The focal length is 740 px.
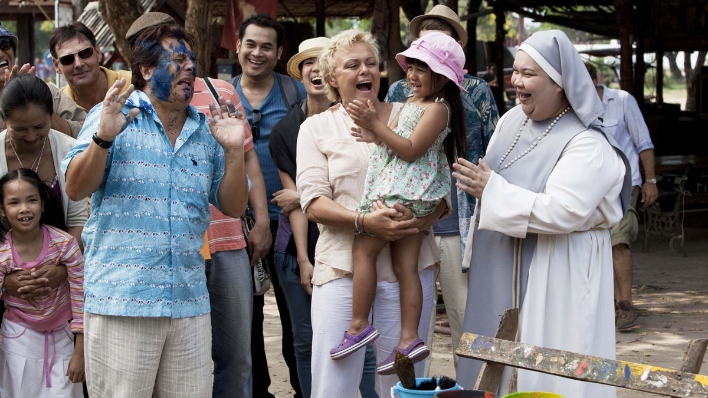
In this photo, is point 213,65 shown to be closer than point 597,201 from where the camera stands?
No

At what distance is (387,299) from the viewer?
330 cm

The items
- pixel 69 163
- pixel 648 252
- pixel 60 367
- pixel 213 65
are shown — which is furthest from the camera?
pixel 213 65

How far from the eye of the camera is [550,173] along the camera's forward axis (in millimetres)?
3129

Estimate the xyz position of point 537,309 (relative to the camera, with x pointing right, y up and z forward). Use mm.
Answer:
(782, -471, 3137)

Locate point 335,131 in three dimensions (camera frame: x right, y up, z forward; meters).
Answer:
(-0.09, 0.31, 3.39)

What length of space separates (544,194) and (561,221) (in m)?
0.14

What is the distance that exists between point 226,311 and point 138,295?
3.29ft

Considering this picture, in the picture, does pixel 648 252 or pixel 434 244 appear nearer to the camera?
pixel 434 244

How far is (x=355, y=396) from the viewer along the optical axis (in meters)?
3.32

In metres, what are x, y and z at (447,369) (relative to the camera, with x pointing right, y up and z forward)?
(0.70, -1.27, 5.49)

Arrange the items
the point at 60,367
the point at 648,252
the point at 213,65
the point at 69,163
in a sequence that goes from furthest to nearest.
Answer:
the point at 213,65 → the point at 648,252 → the point at 60,367 → the point at 69,163

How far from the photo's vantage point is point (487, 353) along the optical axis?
8.63 ft

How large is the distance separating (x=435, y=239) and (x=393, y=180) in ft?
3.25

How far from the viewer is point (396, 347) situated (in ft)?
10.7

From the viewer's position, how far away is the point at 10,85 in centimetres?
330

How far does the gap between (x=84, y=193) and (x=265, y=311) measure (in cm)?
512

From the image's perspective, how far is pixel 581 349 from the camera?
3.06 metres

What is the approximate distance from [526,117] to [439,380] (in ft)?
4.29

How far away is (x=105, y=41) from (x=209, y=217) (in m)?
7.83

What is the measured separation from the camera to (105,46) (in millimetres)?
9938

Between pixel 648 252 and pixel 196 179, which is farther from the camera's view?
pixel 648 252

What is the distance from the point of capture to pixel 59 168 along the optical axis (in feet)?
11.7
